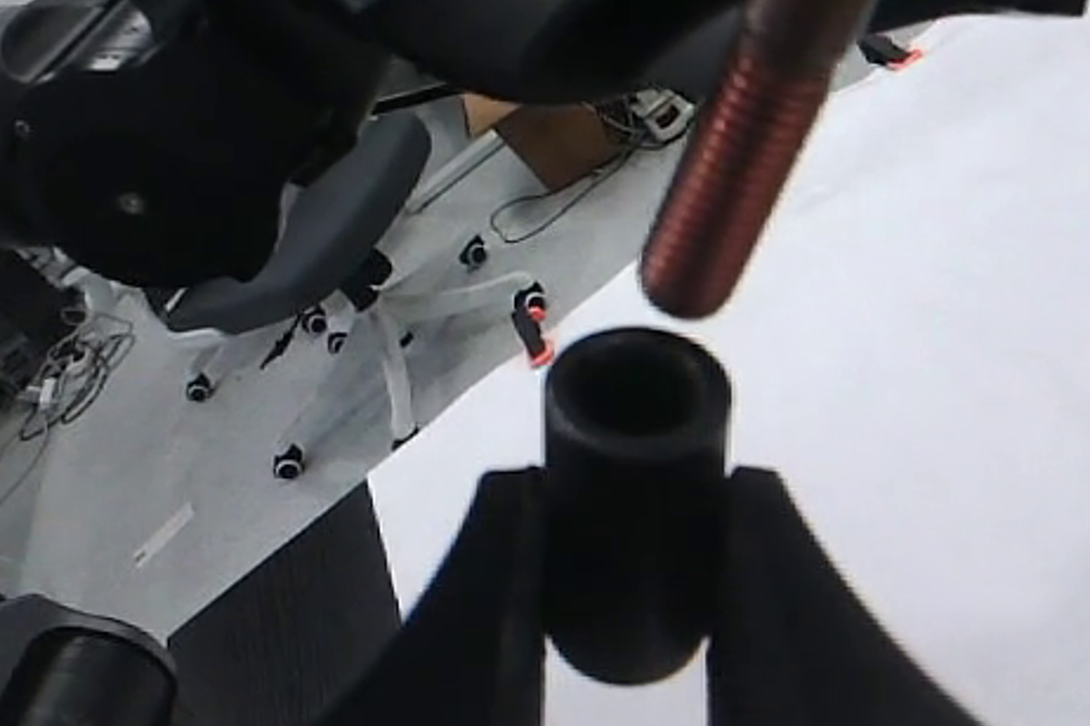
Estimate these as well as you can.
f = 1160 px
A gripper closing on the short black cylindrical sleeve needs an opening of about 1.6 centimetres.
